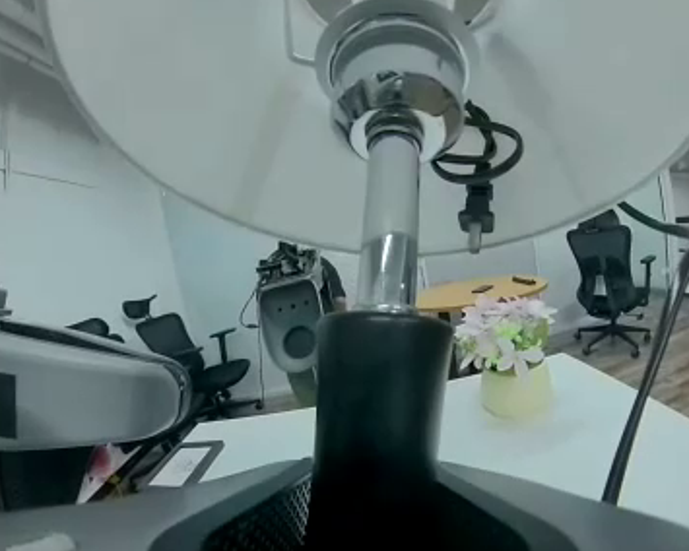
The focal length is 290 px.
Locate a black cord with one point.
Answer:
[651,375]

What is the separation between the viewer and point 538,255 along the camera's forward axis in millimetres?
2318

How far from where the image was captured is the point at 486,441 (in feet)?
1.14

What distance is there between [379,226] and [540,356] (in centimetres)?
38.4

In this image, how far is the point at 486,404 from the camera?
0.42 m

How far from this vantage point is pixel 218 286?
2.47 meters

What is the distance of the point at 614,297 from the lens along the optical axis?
1573mm

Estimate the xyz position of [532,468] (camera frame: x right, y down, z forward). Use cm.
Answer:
(23.2, 23.4, 26.8)

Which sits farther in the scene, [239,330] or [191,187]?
[239,330]

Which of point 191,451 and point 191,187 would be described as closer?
point 191,187

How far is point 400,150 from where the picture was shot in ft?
0.28

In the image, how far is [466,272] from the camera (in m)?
2.37

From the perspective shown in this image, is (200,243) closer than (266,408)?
No

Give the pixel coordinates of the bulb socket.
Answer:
(389, 14)

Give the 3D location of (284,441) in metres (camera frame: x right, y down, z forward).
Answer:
(-0.115, 0.295, 0.474)

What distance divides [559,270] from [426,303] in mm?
1689

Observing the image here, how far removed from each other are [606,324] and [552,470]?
247.4 cm

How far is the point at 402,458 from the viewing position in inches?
2.31

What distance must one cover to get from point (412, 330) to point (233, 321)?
2616 millimetres
